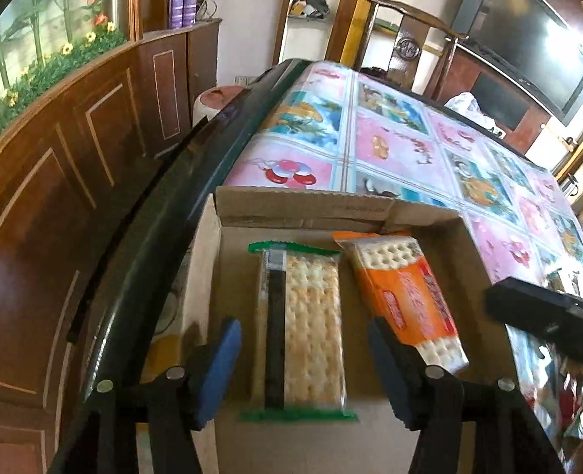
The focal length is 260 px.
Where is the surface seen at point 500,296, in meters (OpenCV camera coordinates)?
(0.094, 0.025, 0.086)

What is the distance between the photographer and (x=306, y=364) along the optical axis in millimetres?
120

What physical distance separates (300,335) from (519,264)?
0.292m

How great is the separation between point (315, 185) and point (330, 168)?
3.4 centimetres

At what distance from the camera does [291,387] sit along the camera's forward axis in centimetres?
11.2

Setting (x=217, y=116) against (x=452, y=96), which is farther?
(x=452, y=96)

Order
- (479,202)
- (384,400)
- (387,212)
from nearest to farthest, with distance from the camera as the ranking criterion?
(384,400), (387,212), (479,202)

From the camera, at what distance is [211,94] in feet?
2.587

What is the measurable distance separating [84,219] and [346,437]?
1034 mm

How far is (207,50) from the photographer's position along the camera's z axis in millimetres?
1089

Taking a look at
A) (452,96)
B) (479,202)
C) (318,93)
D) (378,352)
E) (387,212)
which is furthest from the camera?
(452,96)

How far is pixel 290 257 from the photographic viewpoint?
0.513 feet

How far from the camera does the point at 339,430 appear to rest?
11.6 cm

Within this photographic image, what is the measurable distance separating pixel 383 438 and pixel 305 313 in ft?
0.311

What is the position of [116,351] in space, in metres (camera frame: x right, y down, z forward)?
(-0.111, 0.069, 0.122)

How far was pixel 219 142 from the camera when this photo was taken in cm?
24.7

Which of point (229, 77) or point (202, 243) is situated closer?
point (202, 243)

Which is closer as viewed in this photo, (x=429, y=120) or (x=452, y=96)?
(x=429, y=120)

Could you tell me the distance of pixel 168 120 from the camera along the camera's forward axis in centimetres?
113.4

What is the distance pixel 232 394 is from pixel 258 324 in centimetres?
4.5

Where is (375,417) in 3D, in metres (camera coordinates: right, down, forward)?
(0.049, 0.107, 0.121)

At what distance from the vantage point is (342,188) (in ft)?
0.774

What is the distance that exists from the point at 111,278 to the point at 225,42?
158.2cm
